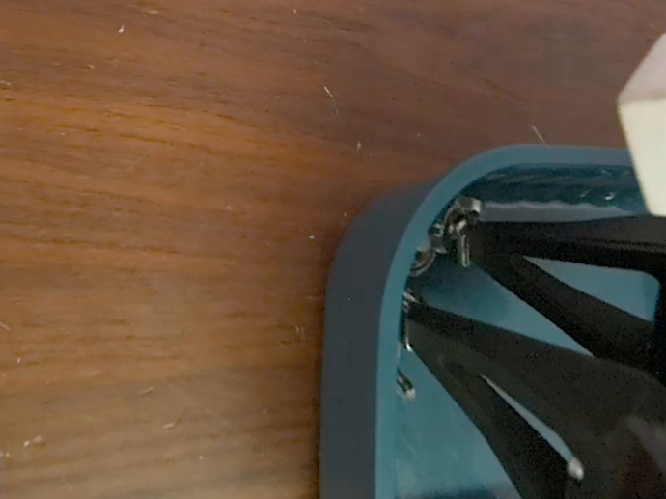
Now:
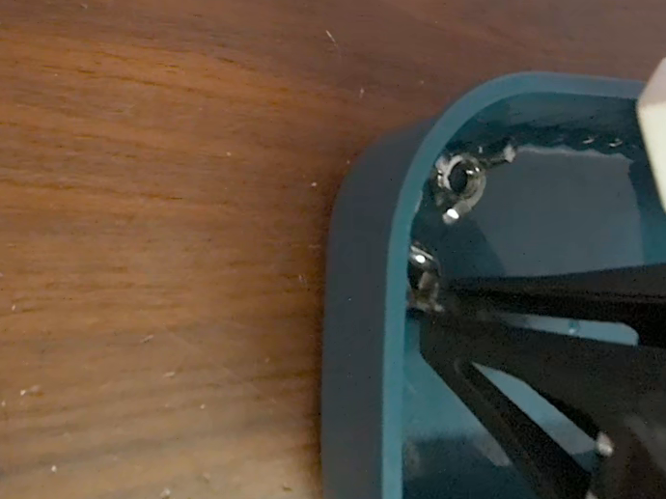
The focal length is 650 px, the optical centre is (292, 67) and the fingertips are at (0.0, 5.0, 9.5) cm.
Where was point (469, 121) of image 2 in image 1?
[469, 184]
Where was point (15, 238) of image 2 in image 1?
[22, 293]
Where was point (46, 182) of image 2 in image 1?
[52, 238]
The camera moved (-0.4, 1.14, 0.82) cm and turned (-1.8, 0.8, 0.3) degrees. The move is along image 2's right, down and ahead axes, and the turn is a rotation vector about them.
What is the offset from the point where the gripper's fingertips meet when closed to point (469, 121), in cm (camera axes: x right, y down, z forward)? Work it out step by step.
In image 1: (469, 184)
Lens distortion: small, but non-square pixels can throw off triangulation
Depth ≈ 18.1 cm
Right of the camera = (x − centre x) × depth / focal length = (469 − 292) × 18.1 / 650 = 4.9 cm
Down from the camera = (y − centre y) × depth / focal length = (121 − 67) × 18.1 / 650 = 1.5 cm
From the fingertips = (right, down, depth) − fingertips = (4.9, 1.5, 18.1) − (0.0, 5.0, 9.5) = (4.9, -3.5, 8.6) cm
Between the fingers? no
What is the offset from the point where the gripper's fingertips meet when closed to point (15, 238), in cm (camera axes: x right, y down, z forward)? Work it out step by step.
In image 1: (22, 293)
Lens distortion: small, but non-square pixels can throw off triangulation
Depth ≈ 19.0 cm
Right of the camera ≈ -8.1 cm
Down from the camera ≈ 4.6 cm
From the fingertips = (right, down, depth) − fingertips = (-8.1, 4.6, 19.0) − (0.0, 5.0, 9.5) = (-8.1, -0.4, 9.5) cm
Between the fingers? no
